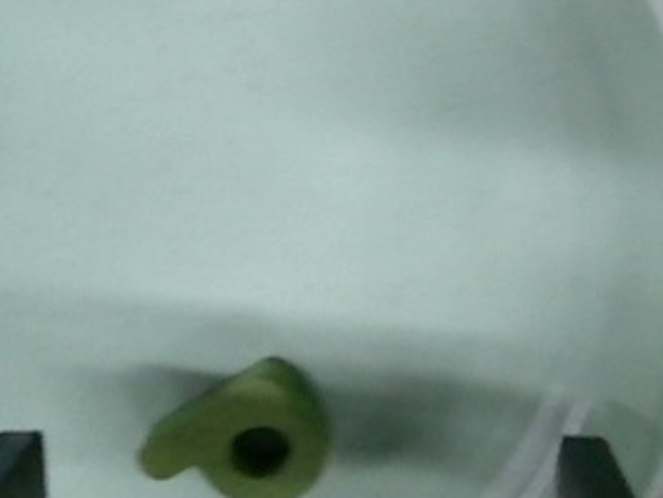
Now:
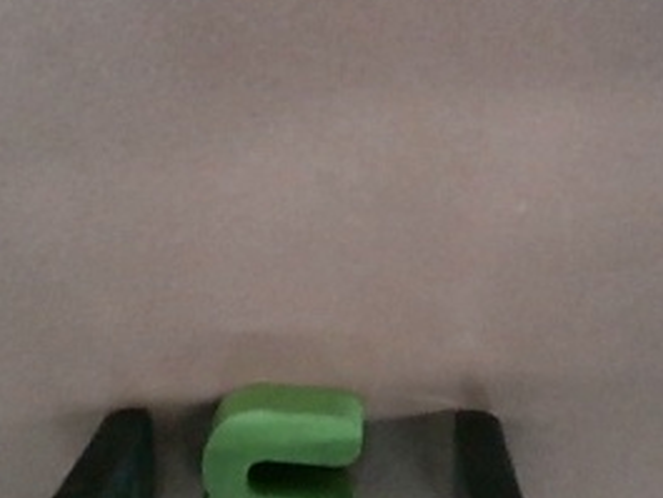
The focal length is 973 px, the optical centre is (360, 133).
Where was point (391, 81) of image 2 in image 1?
out of view
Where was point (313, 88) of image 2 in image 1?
out of view
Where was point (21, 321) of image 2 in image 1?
out of view
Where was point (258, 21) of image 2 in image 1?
out of view
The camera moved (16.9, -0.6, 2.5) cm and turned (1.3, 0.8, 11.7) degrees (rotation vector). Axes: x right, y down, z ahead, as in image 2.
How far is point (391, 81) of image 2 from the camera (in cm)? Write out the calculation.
Match in image 1: out of view, so can't triangulate
Depth ≈ 13.9 cm
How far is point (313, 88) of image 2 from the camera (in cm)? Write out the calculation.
Match in image 1: out of view, so can't triangulate
Depth ≈ 13.9 cm
